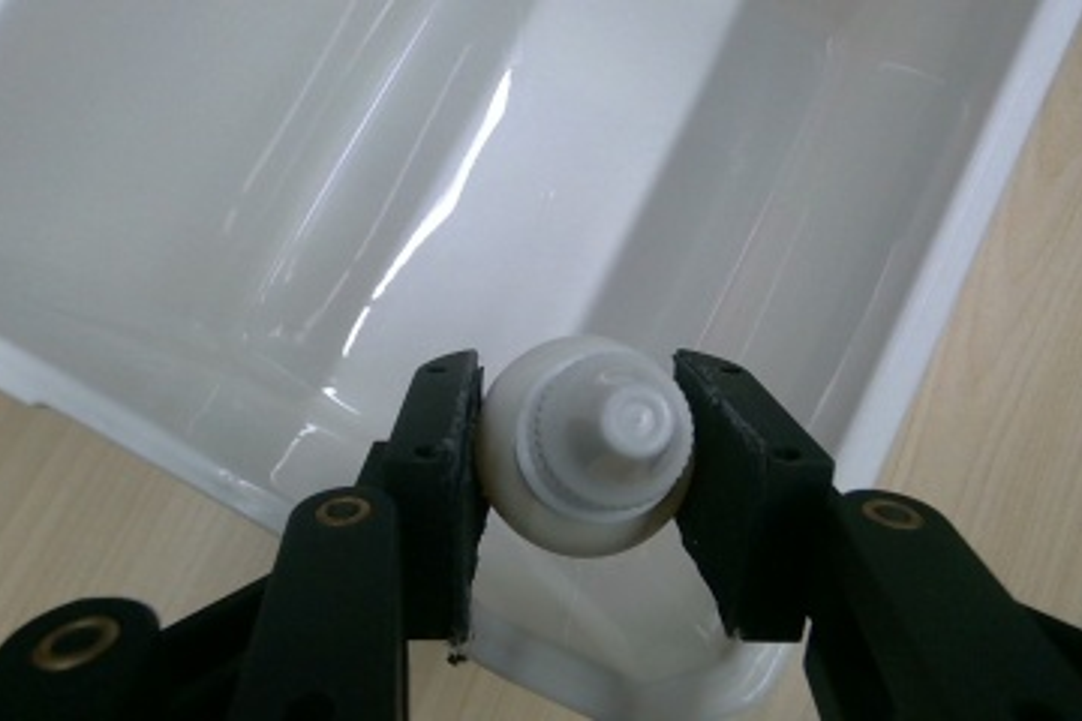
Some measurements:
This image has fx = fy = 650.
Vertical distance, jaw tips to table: 12.1 centimeters
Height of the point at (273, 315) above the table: 0.0 centimeters
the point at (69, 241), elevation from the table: 8.3 centimeters
